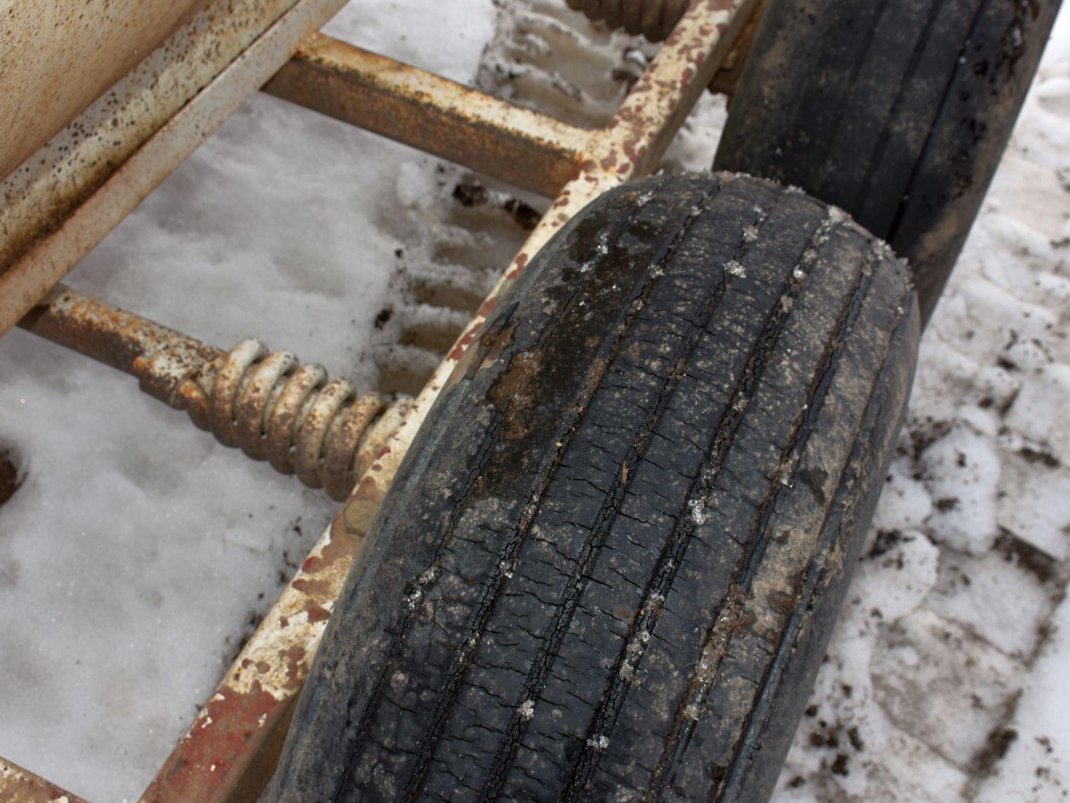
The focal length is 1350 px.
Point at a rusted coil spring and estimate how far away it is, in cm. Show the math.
Position in the image: (295, 416)
Edges: (202, 383), (382, 449)
Span in pixels = √((382 - 202)² + (449 - 383)²) = 192 px
True span ≈ 12.0 cm
Distance from the camera = focal length × true span / span in pixels = 1350 × 12.0 / 192 = 84.4 cm
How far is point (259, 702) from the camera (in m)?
0.69
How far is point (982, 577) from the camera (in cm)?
106.4
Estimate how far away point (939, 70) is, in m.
0.88
